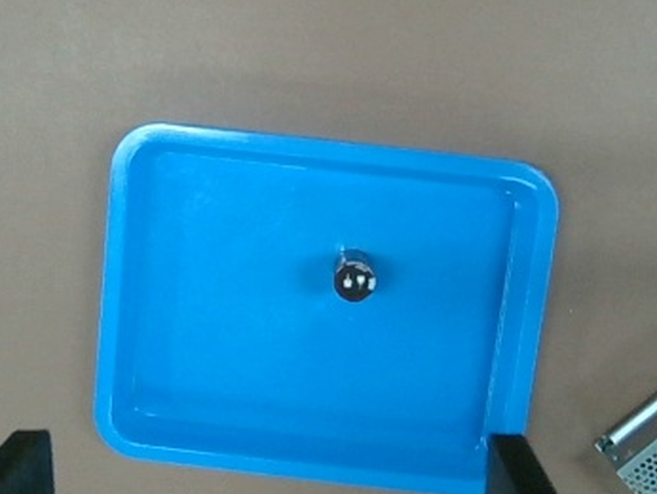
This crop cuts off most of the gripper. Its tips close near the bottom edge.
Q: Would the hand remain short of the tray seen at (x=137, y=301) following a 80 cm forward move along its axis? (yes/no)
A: no
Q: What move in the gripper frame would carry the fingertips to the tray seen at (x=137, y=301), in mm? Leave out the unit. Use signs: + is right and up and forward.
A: -132, -58, 417
